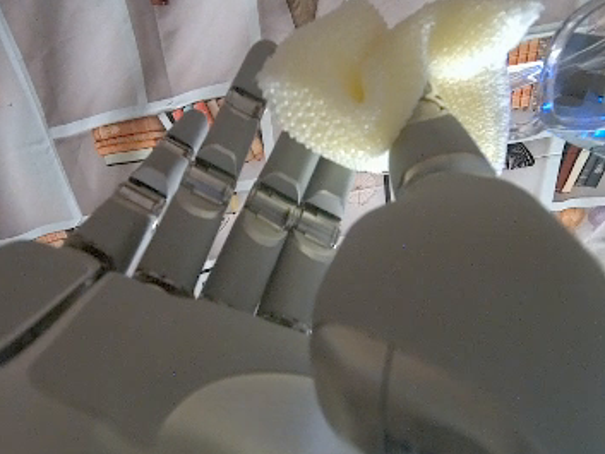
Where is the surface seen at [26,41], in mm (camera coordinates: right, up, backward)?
(-408, 253, -514)

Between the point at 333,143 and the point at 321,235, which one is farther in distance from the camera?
the point at 321,235

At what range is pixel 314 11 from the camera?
0.556 metres

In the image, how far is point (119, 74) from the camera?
55.3 centimetres

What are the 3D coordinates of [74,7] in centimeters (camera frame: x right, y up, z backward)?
(-32.8, 29.1, -50.3)

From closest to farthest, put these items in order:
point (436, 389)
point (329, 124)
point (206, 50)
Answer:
point (436, 389) → point (329, 124) → point (206, 50)

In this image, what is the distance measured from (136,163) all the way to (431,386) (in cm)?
65.0

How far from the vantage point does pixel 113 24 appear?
1.711ft

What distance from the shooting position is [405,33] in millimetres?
106

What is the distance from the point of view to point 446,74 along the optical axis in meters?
0.112

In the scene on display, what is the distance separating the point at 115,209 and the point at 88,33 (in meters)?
0.560

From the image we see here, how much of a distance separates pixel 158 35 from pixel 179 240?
1.757 ft

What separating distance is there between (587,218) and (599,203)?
32mm

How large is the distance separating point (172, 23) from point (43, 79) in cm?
22.0

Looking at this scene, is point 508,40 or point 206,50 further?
point 206,50

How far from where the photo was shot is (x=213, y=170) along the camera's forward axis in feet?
0.375

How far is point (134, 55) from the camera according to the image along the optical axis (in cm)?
54.3

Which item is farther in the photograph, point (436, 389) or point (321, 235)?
point (321, 235)

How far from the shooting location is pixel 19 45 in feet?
1.687

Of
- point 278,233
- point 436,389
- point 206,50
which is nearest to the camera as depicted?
point 436,389

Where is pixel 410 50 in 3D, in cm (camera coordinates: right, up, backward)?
(2.8, 4.4, -10.4)

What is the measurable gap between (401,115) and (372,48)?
0.020 m

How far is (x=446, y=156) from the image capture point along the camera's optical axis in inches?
3.48
